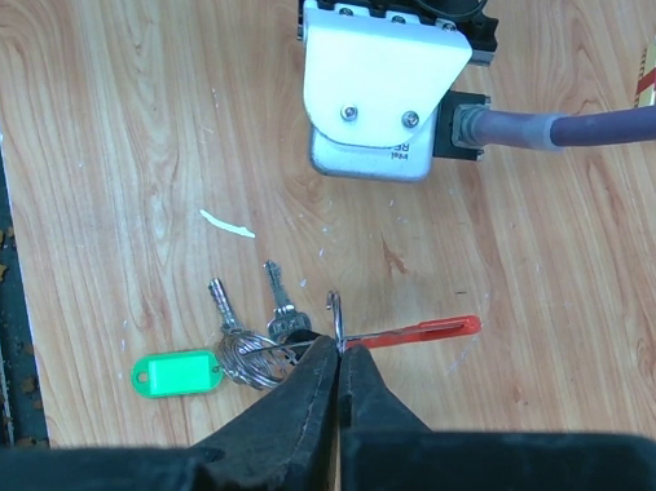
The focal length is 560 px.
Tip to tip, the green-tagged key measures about 5 centimeters.
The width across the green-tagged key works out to 2 centimeters.
